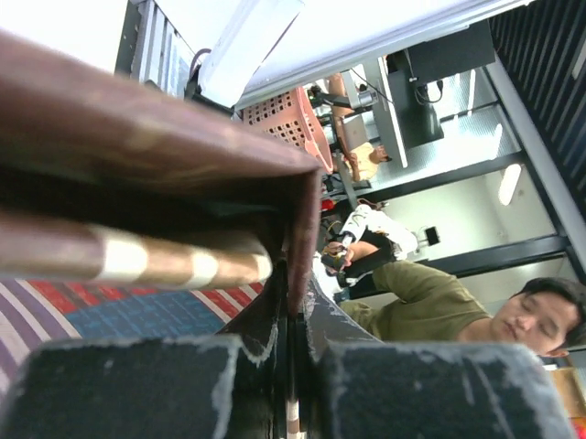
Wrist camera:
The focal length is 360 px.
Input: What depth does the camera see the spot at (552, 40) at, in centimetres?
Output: 326.1 centimetres
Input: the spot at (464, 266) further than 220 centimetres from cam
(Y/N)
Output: Y
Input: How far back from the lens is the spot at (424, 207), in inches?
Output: 167.0 inches
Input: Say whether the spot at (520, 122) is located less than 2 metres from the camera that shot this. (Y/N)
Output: N
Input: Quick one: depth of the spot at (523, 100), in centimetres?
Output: 399.7 centimetres
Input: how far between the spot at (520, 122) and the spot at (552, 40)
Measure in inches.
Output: 35.2 inches
